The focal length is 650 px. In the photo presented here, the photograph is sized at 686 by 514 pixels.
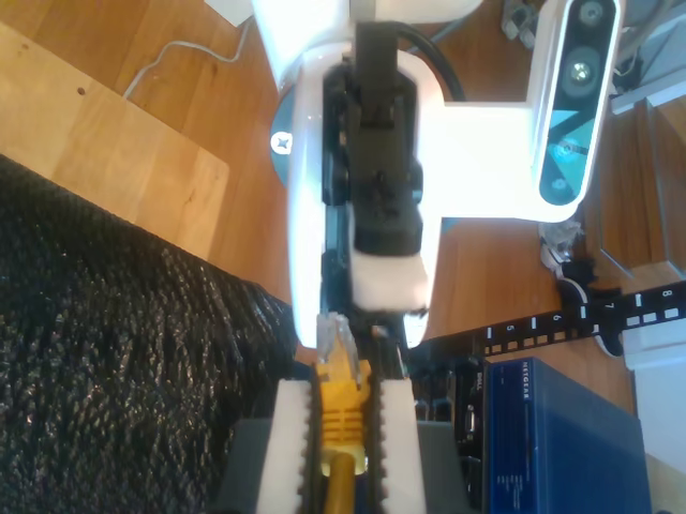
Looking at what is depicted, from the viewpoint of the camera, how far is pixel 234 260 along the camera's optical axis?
5.868ft

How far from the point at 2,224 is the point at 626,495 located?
1.864ft

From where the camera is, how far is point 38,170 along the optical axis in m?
0.609

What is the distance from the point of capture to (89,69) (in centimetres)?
161.9

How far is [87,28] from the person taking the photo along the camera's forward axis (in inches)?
64.63

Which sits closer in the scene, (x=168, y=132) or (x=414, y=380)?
(x=414, y=380)

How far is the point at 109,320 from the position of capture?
1.682 feet

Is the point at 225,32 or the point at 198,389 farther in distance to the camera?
the point at 225,32

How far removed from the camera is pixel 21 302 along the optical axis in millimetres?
469

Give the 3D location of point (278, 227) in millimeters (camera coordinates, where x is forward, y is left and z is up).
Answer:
(1937, 216, 81)

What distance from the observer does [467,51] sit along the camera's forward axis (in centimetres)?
308.5

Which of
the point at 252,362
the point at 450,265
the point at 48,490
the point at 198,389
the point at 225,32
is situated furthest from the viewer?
the point at 450,265

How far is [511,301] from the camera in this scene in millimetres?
2663

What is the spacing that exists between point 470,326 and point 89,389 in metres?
2.018

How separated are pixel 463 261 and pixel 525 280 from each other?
1.475ft

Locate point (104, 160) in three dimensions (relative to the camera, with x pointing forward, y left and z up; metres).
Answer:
(0.659, 0.247, 0.095)

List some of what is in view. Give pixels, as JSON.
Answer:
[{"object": "cable", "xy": [342, 405]}]

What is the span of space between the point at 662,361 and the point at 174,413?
3.131 m
